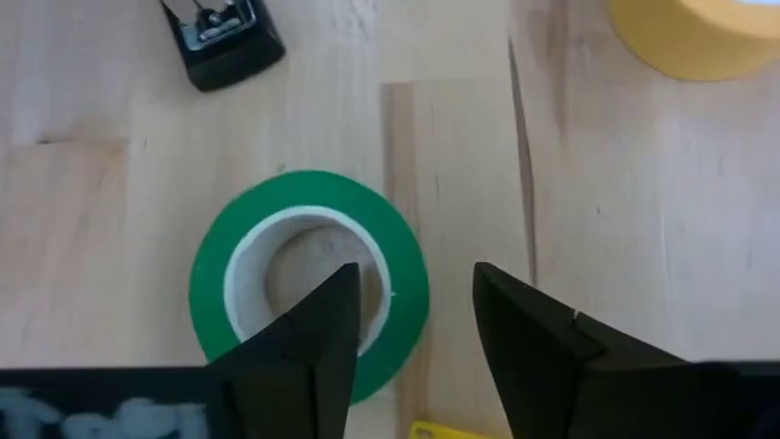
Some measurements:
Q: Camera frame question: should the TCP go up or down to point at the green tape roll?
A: In my own camera frame, to point at the green tape roll I have to go up.
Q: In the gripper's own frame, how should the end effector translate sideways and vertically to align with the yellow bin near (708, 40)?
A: In gripper coordinates, pointing the fingers straight at the yellow bin near (708, 40) calls for a shift of 7.9 cm right and 6.3 cm up.
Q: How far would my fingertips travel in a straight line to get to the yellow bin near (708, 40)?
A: From the fingertips, the distance to the yellow bin comes to 10.4 cm.
